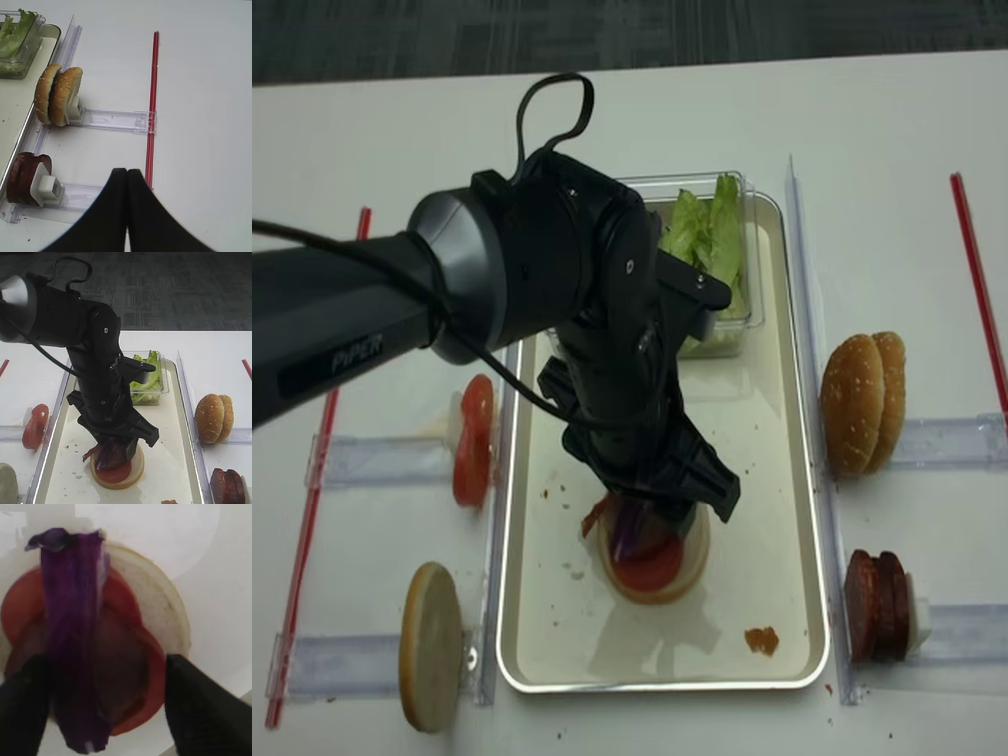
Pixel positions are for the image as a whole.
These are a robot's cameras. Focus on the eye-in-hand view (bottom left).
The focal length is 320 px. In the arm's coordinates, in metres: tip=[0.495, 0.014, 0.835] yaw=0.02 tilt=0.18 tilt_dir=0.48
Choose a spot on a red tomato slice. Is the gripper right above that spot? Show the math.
Red tomato slice: pixel (21, 603)
Where the gripper would land: (105, 669)
Offset right in the image ≈ -0.031 m
Offset up in the image ≈ 0.026 m
Image right, in the arm's axes = (cos(yaw), sin(yaw)) = (cos(0.02), sin(0.02)) = (1.000, 0.020)
Image up, in the arm's axes = (-sin(yaw), cos(yaw)) = (-0.020, 1.000)
Move = offset right × image right + offset up × image up = -0.031 × (1.000, 0.020) + 0.026 × (-0.020, 1.000) = (-0.032, 0.025) m
New position = tip + move = (0.495, 0.014) + (-0.032, 0.025) = (0.463, 0.039) m
Length of the move = √((-0.032)² + 0.025²) = 0.041 m
Lined up (within 0.02 m)? 0.041 ≥ 0.02, so no
